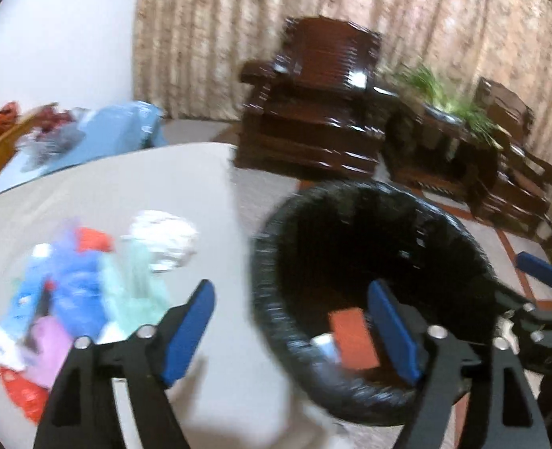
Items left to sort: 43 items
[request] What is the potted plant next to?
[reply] A dark wooden chair.
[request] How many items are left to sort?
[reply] 43 items
[request] Now determine: the point at column 151, row 183 or the crumpled tissue at column 163, row 239, which is farther from the camera?
[reply] the point at column 151, row 183
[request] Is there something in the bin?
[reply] Yes, a reddish-orange item and a pale one.
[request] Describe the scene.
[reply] A pale table with a rounded edge holds a pile of colorful crumpled items and a white wad, with a bin lined in black plastic beside it. Behind them are dark wooden chairs, a green plant and patterned curtains. Black gripper fingers with blue pads reach in from the bottom and right edges.
[request] Estimate depth: pixel column 194, row 119.
[reply] 2.10 meters
[request] what is distance of pixel column 395, row 212 to the camera
[reply] 0.37 meters
